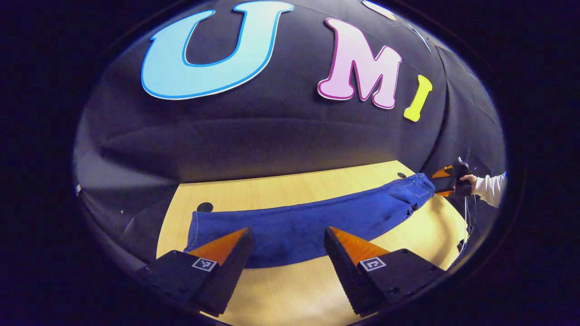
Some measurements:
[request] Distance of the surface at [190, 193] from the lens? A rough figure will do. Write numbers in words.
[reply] forty-one centimetres
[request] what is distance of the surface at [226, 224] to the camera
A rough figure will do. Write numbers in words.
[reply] thirty-three centimetres
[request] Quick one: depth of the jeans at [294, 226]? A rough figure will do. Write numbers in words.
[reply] thirty-four centimetres
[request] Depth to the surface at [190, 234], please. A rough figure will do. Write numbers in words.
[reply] twenty-eight centimetres
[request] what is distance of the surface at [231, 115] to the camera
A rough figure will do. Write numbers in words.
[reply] thirty-two centimetres
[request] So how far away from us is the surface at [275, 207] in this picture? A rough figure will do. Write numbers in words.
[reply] thirty-nine centimetres
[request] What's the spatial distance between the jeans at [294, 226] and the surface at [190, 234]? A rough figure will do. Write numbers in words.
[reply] twenty-nine centimetres
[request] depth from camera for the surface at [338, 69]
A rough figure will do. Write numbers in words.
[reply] twenty-nine centimetres
